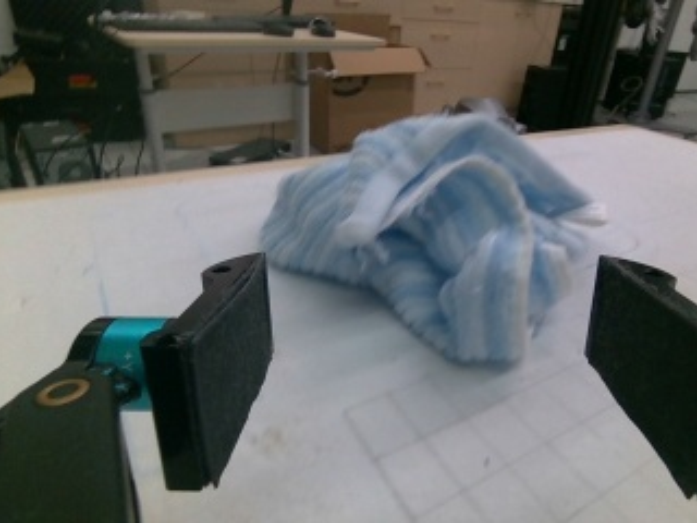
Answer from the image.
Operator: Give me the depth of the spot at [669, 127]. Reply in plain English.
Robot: Seen from the camera, the spot at [669, 127] lies at a depth of 2.98 metres.
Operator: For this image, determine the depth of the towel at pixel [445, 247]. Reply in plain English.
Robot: The estimated depth of the towel at pixel [445, 247] from the camera is 0.21 metres.
